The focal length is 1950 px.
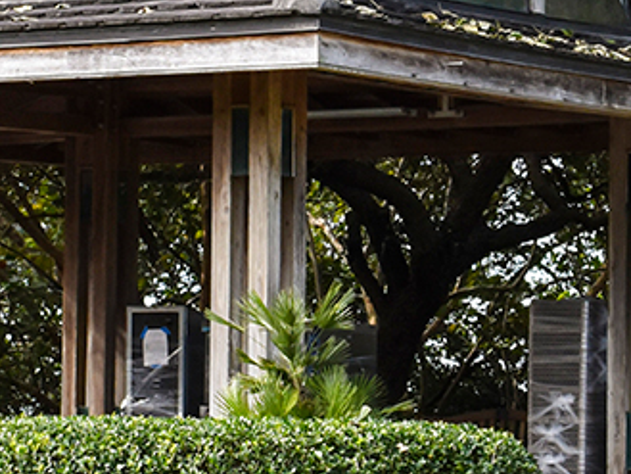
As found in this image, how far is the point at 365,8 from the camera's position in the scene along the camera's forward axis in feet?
36.6

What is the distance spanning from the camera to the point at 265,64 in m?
10.9

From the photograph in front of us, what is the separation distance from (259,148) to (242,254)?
693 millimetres

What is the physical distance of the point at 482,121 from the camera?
1504cm

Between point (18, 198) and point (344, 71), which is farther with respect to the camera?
point (18, 198)

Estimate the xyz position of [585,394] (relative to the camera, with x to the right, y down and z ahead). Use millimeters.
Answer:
(1912, 1113, 13760)

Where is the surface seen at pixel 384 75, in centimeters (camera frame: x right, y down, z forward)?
(39, -91, 1103)

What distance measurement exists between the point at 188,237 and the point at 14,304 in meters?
2.17

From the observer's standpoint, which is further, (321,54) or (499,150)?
(499,150)

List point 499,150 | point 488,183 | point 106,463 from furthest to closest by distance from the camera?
point 488,183 → point 499,150 → point 106,463

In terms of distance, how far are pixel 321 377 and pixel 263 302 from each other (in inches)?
25.7

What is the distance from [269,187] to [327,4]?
4.52ft

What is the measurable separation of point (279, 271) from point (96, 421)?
1.53 meters

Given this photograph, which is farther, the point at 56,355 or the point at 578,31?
the point at 56,355

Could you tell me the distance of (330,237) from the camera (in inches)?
837

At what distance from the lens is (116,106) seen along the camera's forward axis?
611 inches

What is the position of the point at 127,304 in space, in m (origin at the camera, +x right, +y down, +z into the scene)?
(-1.49, 0.53, 15.62)

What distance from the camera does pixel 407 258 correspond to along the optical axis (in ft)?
67.8

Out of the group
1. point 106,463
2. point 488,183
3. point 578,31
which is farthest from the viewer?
point 488,183

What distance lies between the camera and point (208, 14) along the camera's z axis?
36.2 feet

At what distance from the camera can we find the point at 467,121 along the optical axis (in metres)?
15.1

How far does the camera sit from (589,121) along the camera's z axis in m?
15.0

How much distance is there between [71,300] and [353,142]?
289 cm
